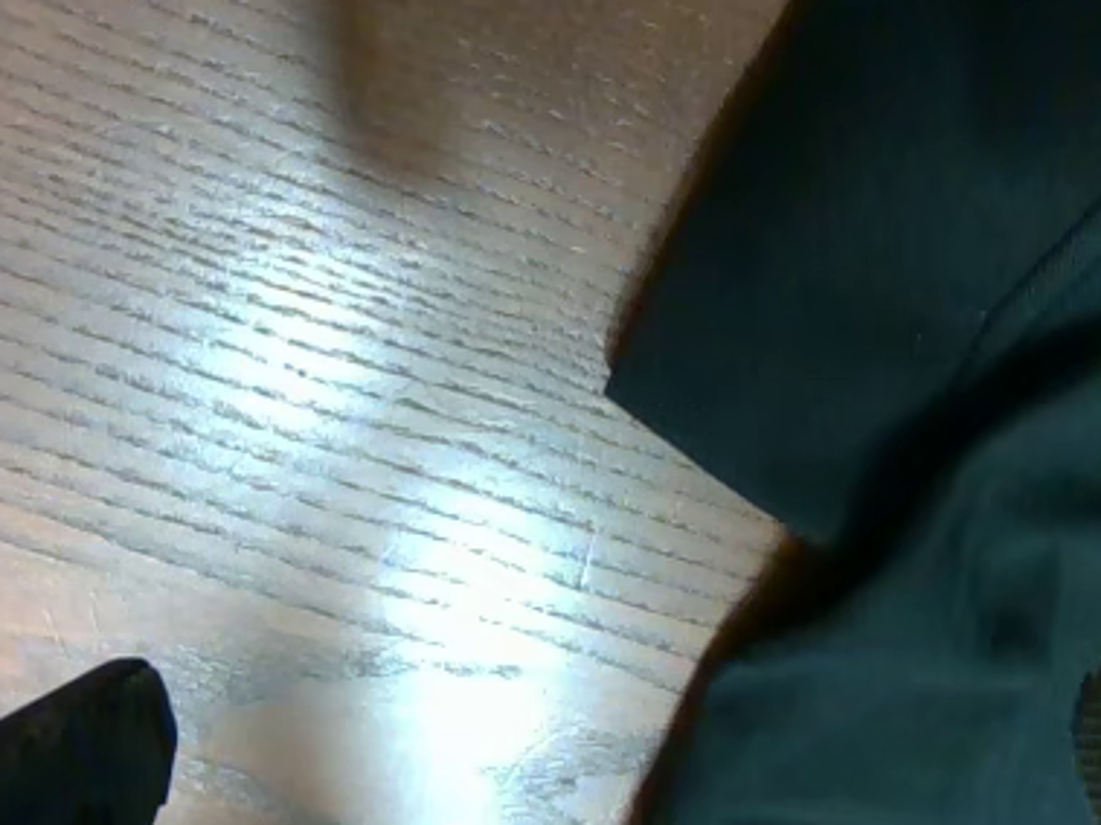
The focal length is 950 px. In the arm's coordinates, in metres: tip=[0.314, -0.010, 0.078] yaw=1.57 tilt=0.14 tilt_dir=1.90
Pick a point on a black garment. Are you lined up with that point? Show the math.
Black garment: at (1093, 323)
Going straight down, the gripper lands at: (556, 359)
Gap right in the image ≈ 0.106 m
Gap up in the image ≈ 0.005 m
Image right, in the arm's axes = (cos(yaw), sin(yaw)) = (cos(1.57), sin(1.57)) = (0.001, 1.000)
Image up, in the arm's axes = (-sin(yaw), cos(yaw)) = (-1.000, 0.001)
Move = gap right × image right + gap up × image up = 0.106 × (0.001, 1.000) + 0.005 × (-1.000, 0.001) = (-0.005, 0.106) m
New position = tip + move = (0.314, -0.010) + (-0.005, 0.106) = (0.309, 0.096) m
Distance to move = √((-0.005)² + 0.106²) = 0.106 m
Lined up (within 0.02 m)? 0.106 ≥ 0.02, so no
